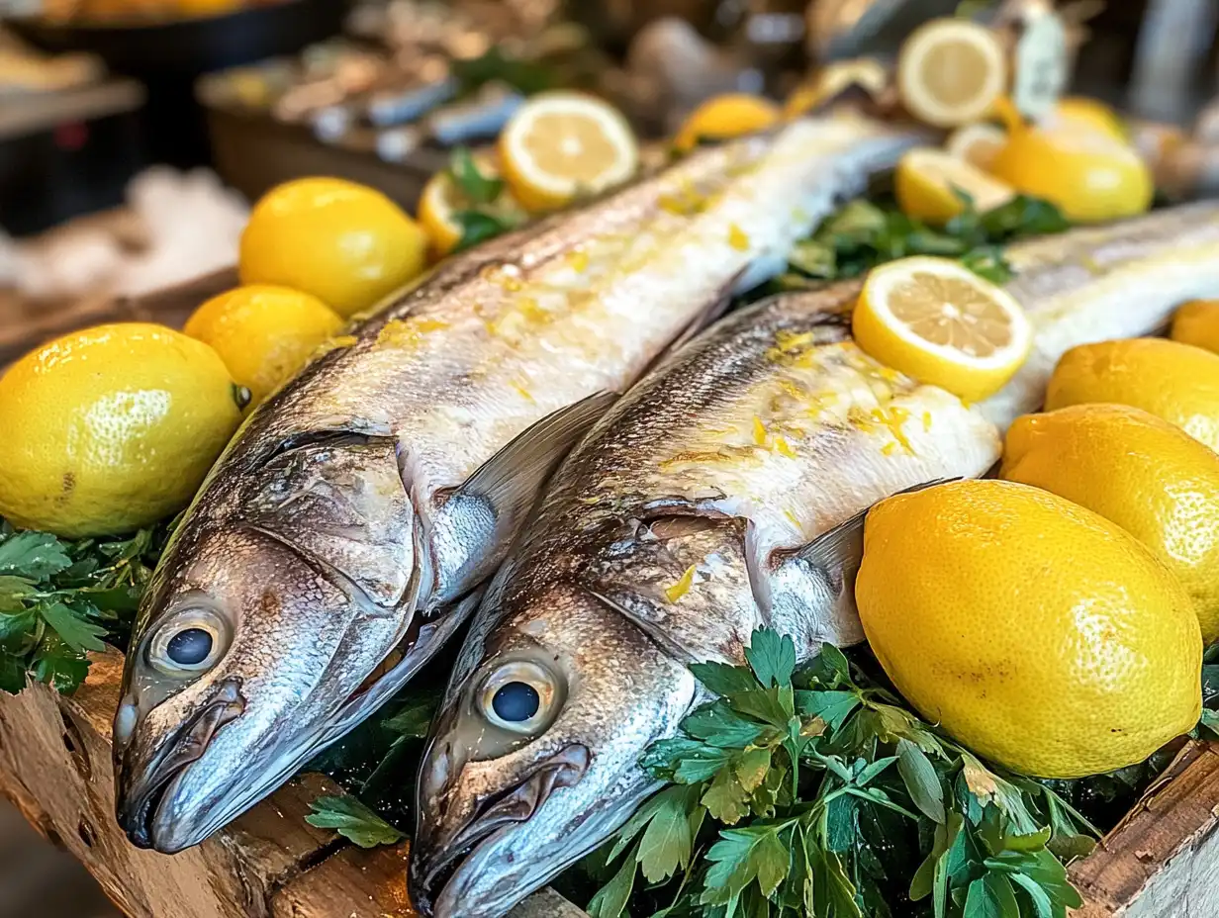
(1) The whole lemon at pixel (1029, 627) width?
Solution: I'd say 2.6 in.
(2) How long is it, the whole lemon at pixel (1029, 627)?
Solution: Roughly 3.7 in.
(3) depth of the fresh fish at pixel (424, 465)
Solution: Looks like 18.1 in.
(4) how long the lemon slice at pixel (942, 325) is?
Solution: around 2.2 in
